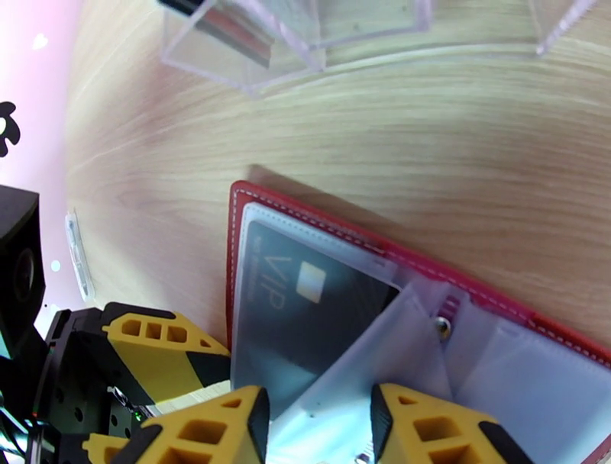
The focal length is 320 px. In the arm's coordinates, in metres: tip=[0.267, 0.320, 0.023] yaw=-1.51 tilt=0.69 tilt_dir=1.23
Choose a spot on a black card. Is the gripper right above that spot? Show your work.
Black card: at (308, 305)
Going straight down, the gripper lands at: (327, 395)
Offset right in the image: about -0.010 m
Offset up in the image: about 0.027 m
Image right, in the arm's axes = (cos(yaw), sin(yaw)) = (cos(-1.51), sin(-1.51)) = (0.061, -0.998)
Image up, in the arm's axes = (-sin(yaw), cos(yaw)) = (0.998, 0.061)
Move = offset right * image right + offset up * image up = -0.010 * (0.061, -0.998) + 0.027 * (0.998, 0.061) = (0.026, 0.012) m
New position = tip + move = (0.267, 0.320) + (0.026, 0.012) = (0.293, 0.332) m
Distance to move = sqrt(0.026^2 + 0.012^2) = 0.029 m
Lined up (within 0.02 m)? 0.029 >= 0.02, so no
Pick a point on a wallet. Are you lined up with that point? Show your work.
Wallet: at (338, 311)
Going straight down, the gripper lands at: (327, 395)
Offset right in the image: about 0.000 m
Offset up in the image: about 0.028 m
Image right, in the arm's axes = (cos(yaw), sin(yaw)) = (cos(-1.51), sin(-1.51)) = (0.061, -0.998)
Image up, in the arm's axes = (-sin(yaw), cos(yaw)) = (0.998, 0.061)
Move = offset right * image right + offset up * image up = 0.000 * (0.061, -0.998) + 0.028 * (0.998, 0.061) = (0.028, 0.002) m
New position = tip + move = (0.267, 0.320) + (0.028, 0.002) = (0.295, 0.322) m
Distance to move = sqrt(0.028^2 + 0.002^2) = 0.028 m
Lined up (within 0.02 m)? 0.028 >= 0.02, so no
